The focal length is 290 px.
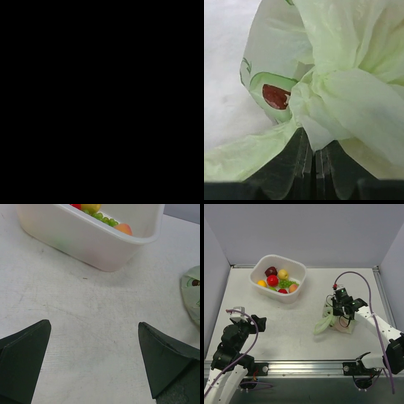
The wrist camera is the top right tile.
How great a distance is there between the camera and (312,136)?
0.406ft

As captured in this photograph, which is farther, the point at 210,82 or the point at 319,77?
the point at 210,82

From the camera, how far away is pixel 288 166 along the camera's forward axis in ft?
0.297

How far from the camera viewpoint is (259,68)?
0.569ft

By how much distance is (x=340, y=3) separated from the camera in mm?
147

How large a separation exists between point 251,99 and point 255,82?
9.6cm

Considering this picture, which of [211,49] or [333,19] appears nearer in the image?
[333,19]

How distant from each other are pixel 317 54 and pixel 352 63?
0.018 metres

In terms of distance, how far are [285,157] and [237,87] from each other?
0.181 meters

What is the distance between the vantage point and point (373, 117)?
12.7 centimetres

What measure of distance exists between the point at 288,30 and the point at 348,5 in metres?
0.039

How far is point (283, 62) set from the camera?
16.7 cm

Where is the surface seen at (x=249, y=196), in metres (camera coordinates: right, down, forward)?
(-0.006, 0.011, 0.033)

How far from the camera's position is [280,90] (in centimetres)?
16.9

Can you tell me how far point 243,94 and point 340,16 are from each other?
14.9 centimetres

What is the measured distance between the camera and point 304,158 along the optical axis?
0.101 m

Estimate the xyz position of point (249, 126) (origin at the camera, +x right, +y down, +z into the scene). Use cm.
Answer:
(-5.2, 2.5, 27.7)

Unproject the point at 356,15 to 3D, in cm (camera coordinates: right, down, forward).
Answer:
(2.7, -4.3, 14.6)

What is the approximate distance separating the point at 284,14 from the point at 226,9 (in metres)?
0.103

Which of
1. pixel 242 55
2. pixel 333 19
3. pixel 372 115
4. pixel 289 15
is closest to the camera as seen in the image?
pixel 372 115

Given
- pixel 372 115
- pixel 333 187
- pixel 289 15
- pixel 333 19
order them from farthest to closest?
1. pixel 289 15
2. pixel 333 19
3. pixel 372 115
4. pixel 333 187

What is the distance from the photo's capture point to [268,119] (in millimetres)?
274
